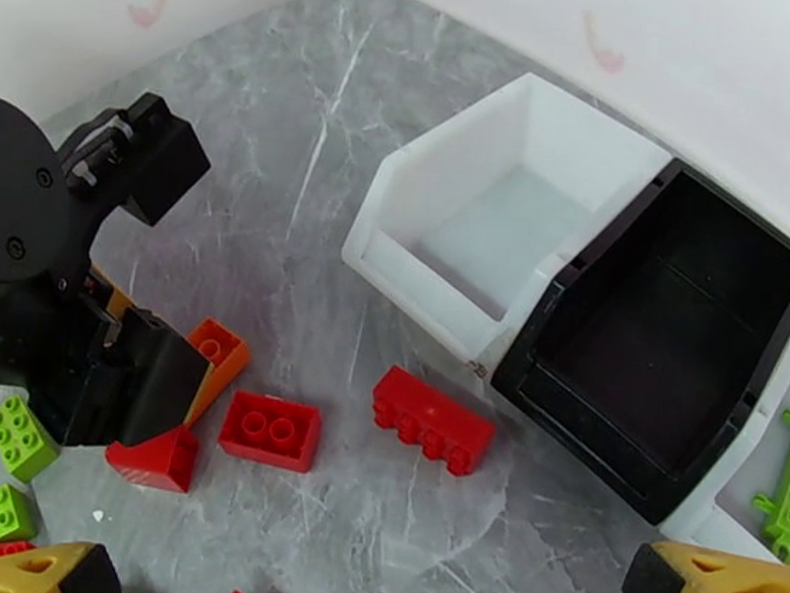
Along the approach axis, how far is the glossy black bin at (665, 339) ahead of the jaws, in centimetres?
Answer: 23.3cm
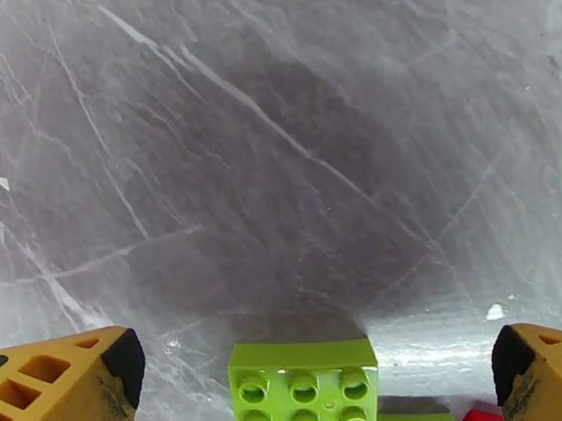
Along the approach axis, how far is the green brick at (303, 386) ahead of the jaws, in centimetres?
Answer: 0.9cm
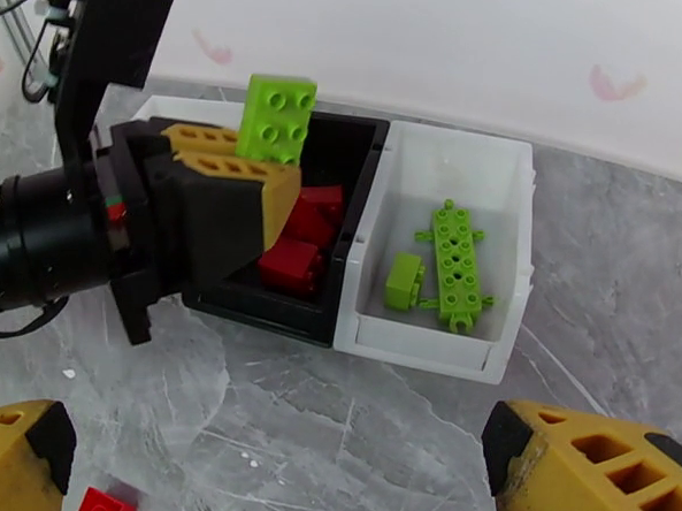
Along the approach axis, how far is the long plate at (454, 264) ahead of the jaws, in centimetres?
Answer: 23.1cm
